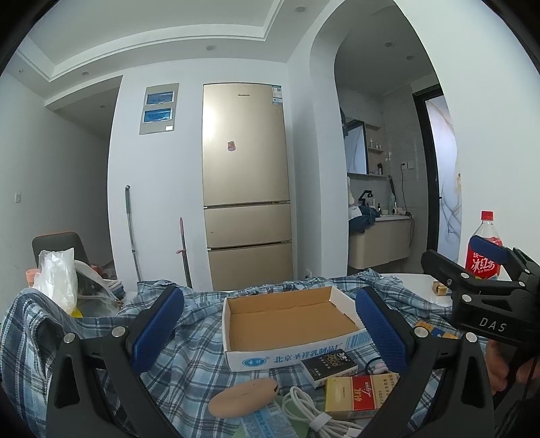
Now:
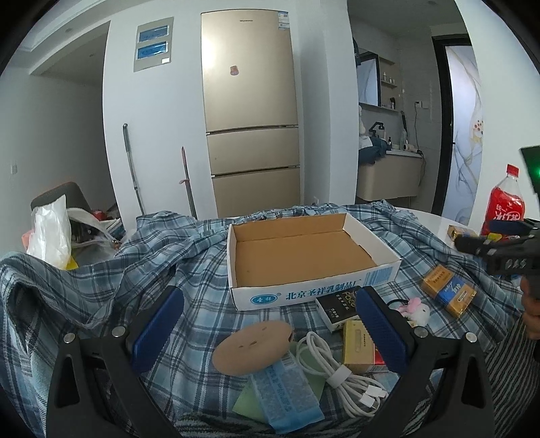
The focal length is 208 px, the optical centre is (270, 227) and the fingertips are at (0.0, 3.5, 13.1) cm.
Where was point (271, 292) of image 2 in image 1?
[260, 356]
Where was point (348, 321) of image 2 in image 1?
[329, 378]
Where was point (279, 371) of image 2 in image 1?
[265, 416]
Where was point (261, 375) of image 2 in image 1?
[249, 419]
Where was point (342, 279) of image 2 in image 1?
[324, 344]
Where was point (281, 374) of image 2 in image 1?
[267, 418]
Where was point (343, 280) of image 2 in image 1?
[325, 344]
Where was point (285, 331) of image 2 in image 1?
[271, 384]
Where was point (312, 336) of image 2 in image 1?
[295, 390]
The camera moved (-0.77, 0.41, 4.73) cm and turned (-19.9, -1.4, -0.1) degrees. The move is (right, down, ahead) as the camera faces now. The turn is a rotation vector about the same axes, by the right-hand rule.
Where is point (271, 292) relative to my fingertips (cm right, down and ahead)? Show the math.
In image 1: (260, 356)
Lens distortion: too large to triangulate
Depth by eye ~ 23.2 cm
Right of the camera ~ 0.1 cm
Down from the camera ~ 7.6 cm
From the fingertips = (right, down, depth) - fingertips = (0.1, 7.6, 23.2) - (0.0, 3.5, 13.1) = (0.1, 4.1, 10.1) cm
Between the fingers? no
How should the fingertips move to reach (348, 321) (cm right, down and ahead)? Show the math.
In image 1: (329, 378)
Lens distortion: too large to triangulate
Depth by eye ~ 19.5 cm
Right of the camera ~ 8.4 cm
Down from the camera ~ 10.2 cm
From the fingertips = (right, down, depth) - fingertips = (8.4, 10.2, 19.5) - (0.0, 3.5, 13.1) = (8.4, 6.7, 6.4) cm
Between the fingers? no
